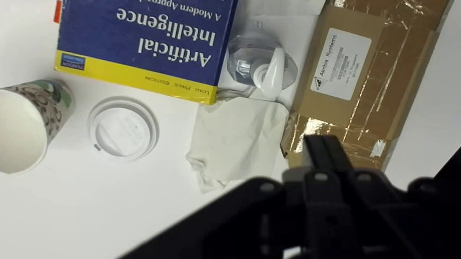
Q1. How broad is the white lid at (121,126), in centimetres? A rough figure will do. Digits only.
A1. 9

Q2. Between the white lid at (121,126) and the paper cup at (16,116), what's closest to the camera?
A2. paper cup

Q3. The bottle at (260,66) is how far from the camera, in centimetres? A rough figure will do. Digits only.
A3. 37

